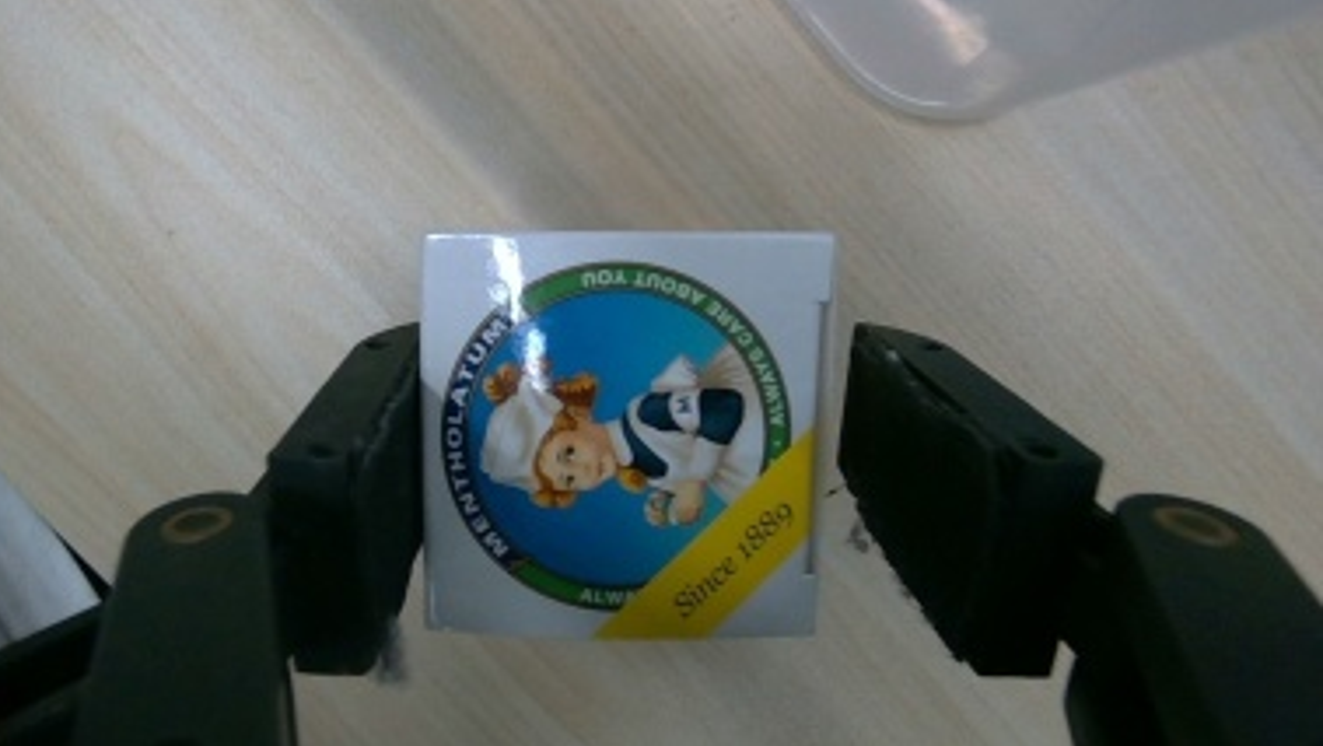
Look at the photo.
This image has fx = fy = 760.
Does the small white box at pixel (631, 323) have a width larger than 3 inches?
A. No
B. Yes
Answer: A
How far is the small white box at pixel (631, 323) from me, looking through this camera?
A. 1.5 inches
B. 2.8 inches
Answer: B
